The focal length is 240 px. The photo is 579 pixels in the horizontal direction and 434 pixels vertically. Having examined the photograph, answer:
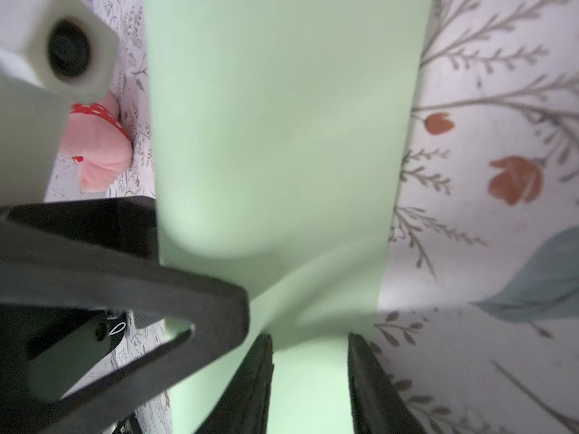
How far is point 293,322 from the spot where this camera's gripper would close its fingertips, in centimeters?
1.1

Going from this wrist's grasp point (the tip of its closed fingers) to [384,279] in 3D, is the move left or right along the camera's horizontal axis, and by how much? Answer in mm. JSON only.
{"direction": "right", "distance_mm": 27}

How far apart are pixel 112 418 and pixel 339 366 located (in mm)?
73

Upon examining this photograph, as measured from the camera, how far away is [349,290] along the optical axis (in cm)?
9.0

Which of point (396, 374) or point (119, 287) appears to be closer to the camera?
point (119, 287)

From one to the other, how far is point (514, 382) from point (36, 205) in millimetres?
161

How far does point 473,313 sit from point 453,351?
0.55 inches

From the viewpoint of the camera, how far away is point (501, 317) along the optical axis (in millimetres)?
61

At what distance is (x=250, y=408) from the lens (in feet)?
0.22

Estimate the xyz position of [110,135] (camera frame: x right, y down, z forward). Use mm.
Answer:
(-211, -92, 308)

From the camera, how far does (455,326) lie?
70mm

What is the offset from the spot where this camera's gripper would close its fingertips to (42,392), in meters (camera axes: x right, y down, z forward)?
(-0.094, 0.010, 0.000)

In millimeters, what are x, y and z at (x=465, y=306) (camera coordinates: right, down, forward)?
(52, 25, 67)

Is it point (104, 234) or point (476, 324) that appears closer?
point (476, 324)

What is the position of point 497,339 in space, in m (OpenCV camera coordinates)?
(0.057, 0.031, 0.062)

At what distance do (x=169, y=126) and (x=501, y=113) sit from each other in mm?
92

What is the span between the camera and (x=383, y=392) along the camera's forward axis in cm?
6.5

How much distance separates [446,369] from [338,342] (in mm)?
37

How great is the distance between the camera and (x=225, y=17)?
0.217ft

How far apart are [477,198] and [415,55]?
44 mm

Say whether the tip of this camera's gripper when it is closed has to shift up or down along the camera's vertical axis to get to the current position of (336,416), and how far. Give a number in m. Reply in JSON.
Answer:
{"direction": "down", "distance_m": 0.031}

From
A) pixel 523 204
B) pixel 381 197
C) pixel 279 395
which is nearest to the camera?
pixel 523 204

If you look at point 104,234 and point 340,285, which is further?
point 104,234

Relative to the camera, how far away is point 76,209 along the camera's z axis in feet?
0.37

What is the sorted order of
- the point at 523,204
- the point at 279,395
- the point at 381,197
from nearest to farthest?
1. the point at 523,204
2. the point at 381,197
3. the point at 279,395

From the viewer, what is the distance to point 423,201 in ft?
0.24

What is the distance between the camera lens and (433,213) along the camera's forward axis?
0.235 feet
